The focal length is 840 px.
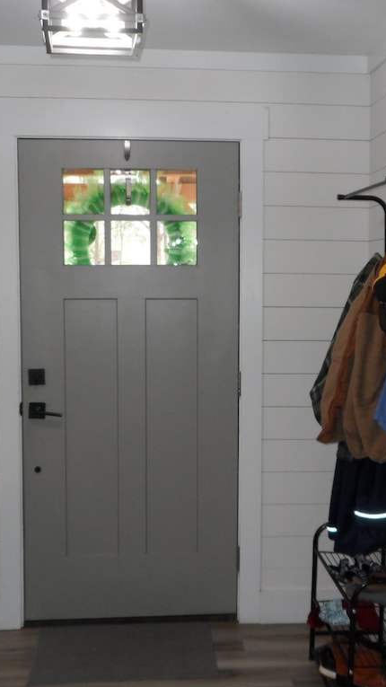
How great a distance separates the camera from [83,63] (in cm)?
367

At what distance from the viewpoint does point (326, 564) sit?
3.25 meters

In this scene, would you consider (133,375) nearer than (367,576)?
No

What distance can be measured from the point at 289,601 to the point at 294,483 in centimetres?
54

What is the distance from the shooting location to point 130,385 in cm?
378

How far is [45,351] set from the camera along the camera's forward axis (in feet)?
12.3

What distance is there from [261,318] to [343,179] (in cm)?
73

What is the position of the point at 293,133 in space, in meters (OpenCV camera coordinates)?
(0.45, -0.94, 3.77)

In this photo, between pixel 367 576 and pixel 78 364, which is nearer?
pixel 367 576

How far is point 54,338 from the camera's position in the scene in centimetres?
375

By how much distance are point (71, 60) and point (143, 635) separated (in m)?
2.53

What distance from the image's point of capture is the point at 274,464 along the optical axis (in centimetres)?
383

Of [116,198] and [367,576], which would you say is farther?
[116,198]

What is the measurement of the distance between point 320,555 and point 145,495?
86cm

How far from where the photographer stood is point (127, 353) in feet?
12.4

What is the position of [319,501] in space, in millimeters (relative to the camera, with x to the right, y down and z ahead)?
(580, 727, 3854)

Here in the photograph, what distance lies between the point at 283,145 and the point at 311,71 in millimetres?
349

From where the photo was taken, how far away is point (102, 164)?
373 cm

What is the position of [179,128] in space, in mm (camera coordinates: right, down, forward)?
(-57, -945, 3726)

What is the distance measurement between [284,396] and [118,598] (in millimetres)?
1192

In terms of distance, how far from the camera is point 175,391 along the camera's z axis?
3791 mm
